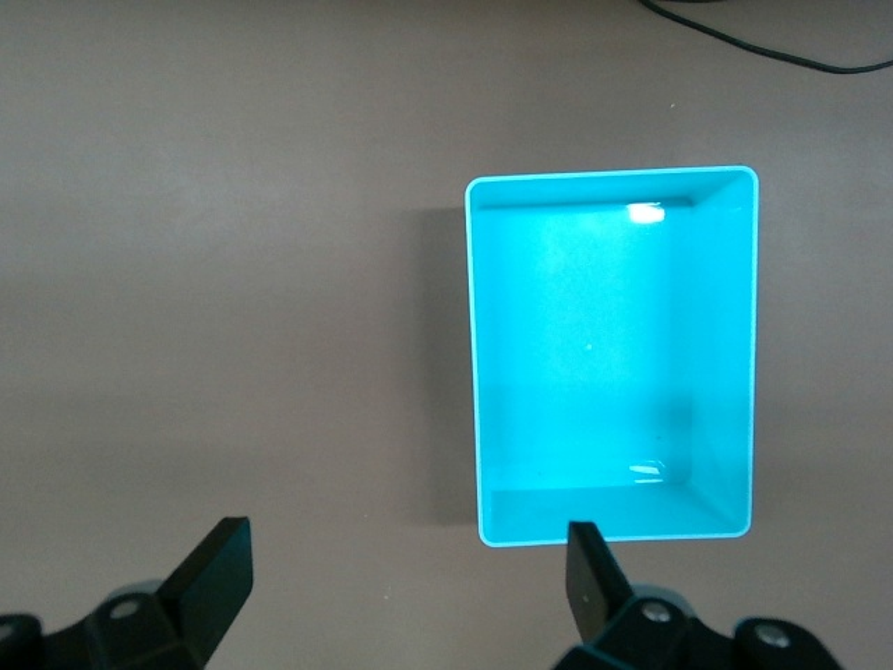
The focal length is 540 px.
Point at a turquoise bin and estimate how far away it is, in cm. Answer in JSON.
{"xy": [611, 279], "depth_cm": 54.0}
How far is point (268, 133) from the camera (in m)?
0.533
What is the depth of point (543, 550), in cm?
57.9
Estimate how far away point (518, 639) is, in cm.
59.2
